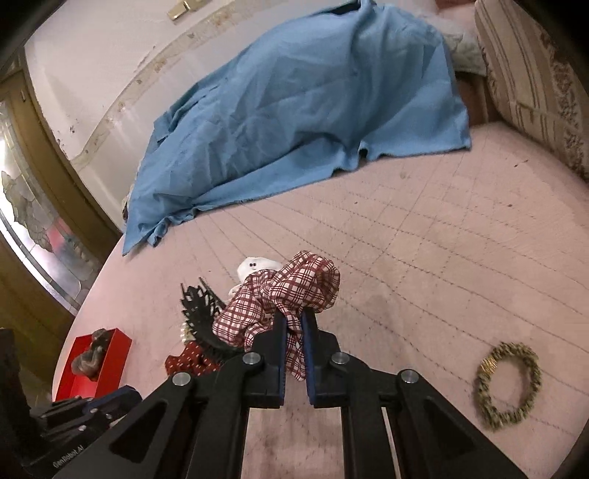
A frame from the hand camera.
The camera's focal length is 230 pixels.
The distance from the camera to the point at 187,333 minus the distance to the point at 415,355 comes out to 11.6 cm.
From the viewpoint of this photo, the point at 304,67 is 31.2 cm away.
Looking at the point at 101,294 and the point at 458,292, the one further back is the point at 101,294.
The point at 459,351 lies at a distance from the point at 187,333 of about 28.8 cm.
